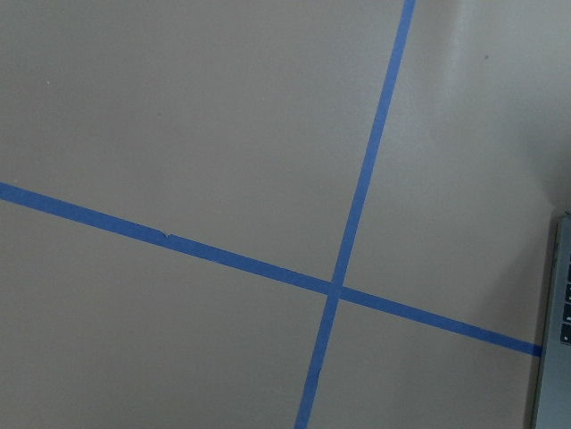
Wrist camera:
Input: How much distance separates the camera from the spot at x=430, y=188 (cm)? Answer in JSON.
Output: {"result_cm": 35.2}
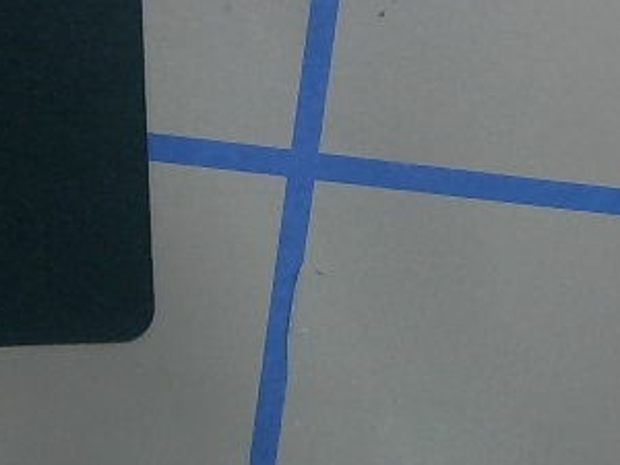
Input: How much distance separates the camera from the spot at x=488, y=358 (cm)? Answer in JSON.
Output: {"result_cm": 36.0}
